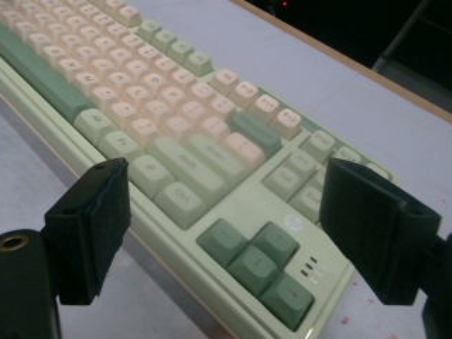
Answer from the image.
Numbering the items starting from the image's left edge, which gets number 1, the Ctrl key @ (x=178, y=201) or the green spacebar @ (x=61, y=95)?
The green spacebar
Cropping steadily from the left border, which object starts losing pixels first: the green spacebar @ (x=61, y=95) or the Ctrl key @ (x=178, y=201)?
The green spacebar
